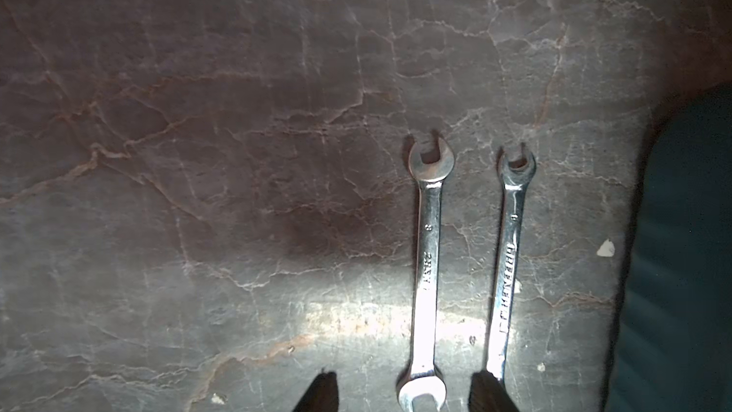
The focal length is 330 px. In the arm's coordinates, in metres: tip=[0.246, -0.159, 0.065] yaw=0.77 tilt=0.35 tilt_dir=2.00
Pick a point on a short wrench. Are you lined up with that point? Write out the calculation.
Short wrench: pixel (428, 276)
Going straight down, the gripper lands at: (390, 300)
Offset right in the picture ≈ 0.018 m
Offset up in the picture ≈ 0.011 m
Picture right, in the arm's axes = (cos(yaw), sin(yaw)) = (cos(0.77), sin(0.77)) = (0.718, 0.696)
Picture up, in the arm's axes = (-sin(yaw), cos(yaw)) = (-0.696, 0.718)
Move = offset right · picture right + offset up · picture up = 0.018 · (0.718, 0.696) + 0.011 · (-0.696, 0.718) = (0.005, 0.020) m
Goal = tip + move = (0.246, -0.159) + (0.005, 0.020) = (0.251, -0.139) m
Distance to move = √(0.005² + 0.020²) = 0.021 m
Lined up (within 0.02 m)? 0.021 ≥ 0.02, so no
